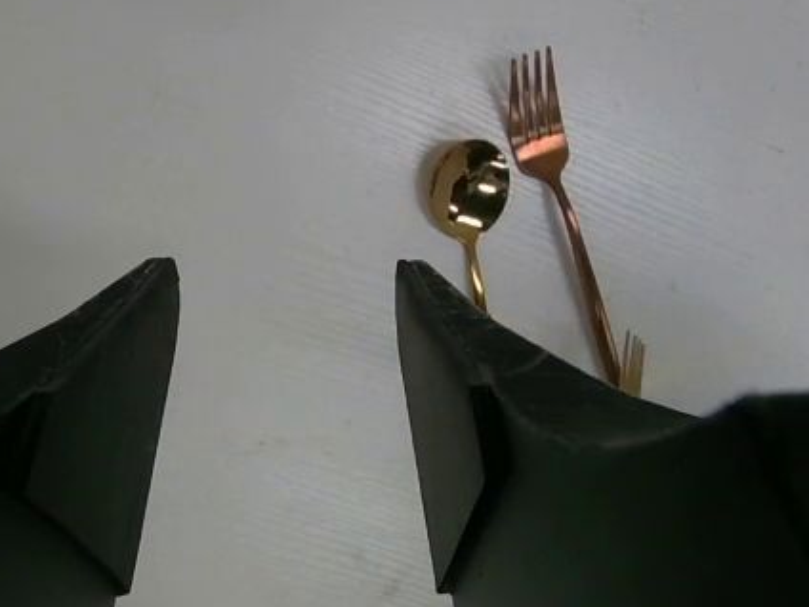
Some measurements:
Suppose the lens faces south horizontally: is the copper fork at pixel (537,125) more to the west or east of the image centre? west
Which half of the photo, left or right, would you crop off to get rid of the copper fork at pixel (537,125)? right
